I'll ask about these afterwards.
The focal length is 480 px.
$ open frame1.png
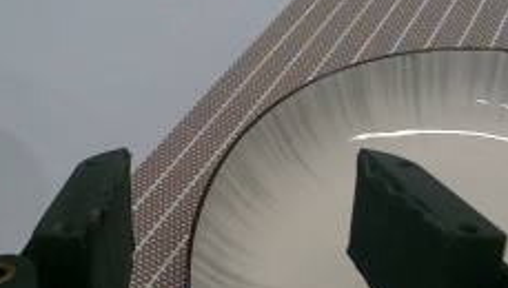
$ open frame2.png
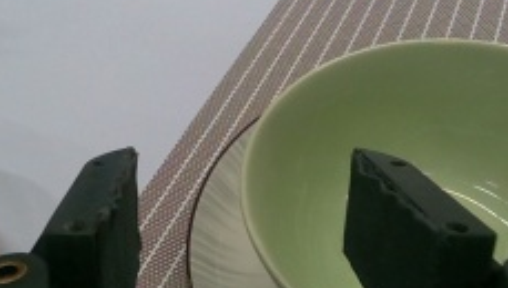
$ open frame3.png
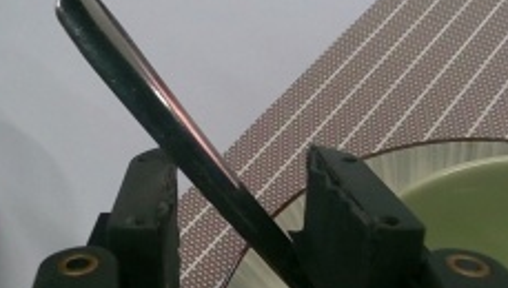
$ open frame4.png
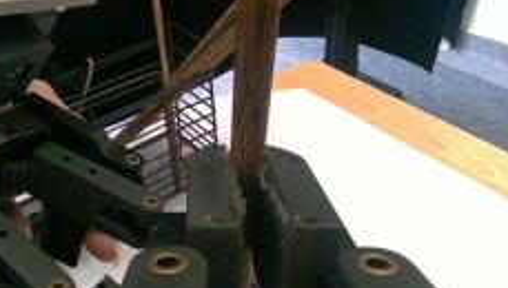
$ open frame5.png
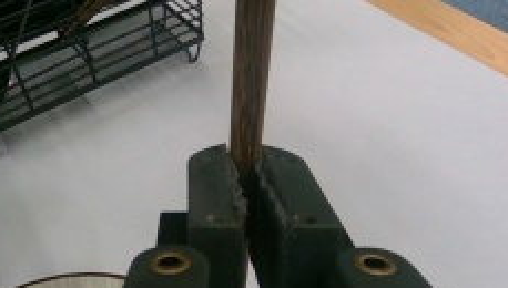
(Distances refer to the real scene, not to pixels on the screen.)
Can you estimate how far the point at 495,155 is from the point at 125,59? Close to 297 mm.
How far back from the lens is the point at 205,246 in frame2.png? 188 mm or so.
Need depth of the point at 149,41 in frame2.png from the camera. Roughly 338 mm from the viewpoint.
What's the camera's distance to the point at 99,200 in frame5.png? Roughly 322 mm.
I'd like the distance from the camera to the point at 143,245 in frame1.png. It's 174 mm away.
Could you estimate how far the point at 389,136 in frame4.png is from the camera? The point at 389,136 in frame4.png sits about 505 mm away.
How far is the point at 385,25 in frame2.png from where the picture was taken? Maybe 315 mm.
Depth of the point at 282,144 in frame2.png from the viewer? 172 mm from the camera.
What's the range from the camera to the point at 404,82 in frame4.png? 1789 mm.
